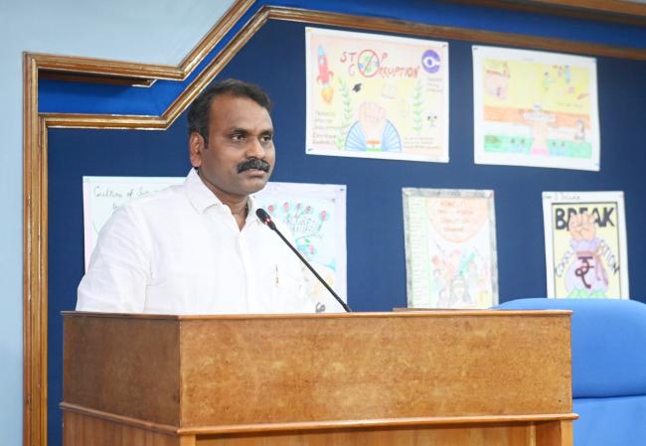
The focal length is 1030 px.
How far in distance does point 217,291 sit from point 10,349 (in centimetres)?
73

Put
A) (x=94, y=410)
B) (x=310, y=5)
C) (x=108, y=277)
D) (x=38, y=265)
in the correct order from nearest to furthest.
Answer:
(x=94, y=410) → (x=108, y=277) → (x=38, y=265) → (x=310, y=5)

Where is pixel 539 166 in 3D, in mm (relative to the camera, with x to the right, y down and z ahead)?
(816, -214, 3881)

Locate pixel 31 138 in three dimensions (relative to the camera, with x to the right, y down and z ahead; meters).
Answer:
(-0.80, -0.23, 2.83)

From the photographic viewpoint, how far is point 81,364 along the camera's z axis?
1.90m

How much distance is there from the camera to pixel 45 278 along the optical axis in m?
2.88

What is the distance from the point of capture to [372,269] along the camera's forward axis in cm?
352

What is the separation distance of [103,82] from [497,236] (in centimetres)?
156

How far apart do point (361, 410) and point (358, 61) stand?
206cm

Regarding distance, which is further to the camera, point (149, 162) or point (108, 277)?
point (149, 162)

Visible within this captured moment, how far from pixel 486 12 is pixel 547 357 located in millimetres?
2224

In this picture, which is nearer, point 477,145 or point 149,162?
point 149,162

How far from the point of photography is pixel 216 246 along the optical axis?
8.23ft

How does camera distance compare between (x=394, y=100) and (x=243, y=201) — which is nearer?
(x=243, y=201)

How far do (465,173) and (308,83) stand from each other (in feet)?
2.27

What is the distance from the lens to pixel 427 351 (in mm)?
1719

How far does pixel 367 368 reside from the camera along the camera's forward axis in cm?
168

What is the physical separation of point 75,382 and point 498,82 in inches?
92.2

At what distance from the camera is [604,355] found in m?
2.25

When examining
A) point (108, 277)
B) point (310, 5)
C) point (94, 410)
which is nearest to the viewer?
point (94, 410)

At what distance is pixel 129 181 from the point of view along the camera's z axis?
311 cm

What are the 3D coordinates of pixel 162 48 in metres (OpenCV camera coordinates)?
(-0.47, -0.51, 3.01)

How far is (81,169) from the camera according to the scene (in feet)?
9.98
